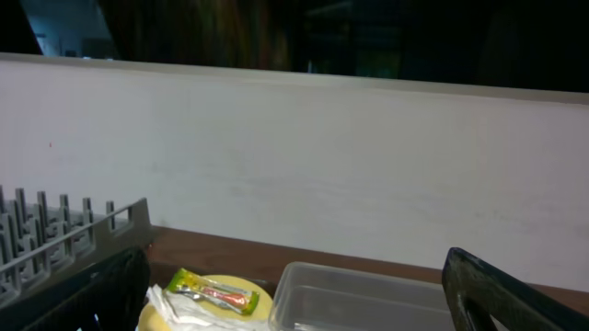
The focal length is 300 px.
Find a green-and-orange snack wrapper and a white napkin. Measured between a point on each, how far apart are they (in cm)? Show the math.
Green-and-orange snack wrapper: pixel (232, 298), depth ≈ 45.9 cm
White napkin: pixel (187, 317), depth ≈ 40.5 cm
Gap across the image ≈ 5.1 cm
Depth gap = 45.9 − 40.5 = 5.4 cm
Total distance = √(gap across the image² + depth gap²) = √(5.1² + 5.4²) = 7.4 cm
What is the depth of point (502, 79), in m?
0.584
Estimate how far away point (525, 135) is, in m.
0.552
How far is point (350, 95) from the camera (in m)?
0.589
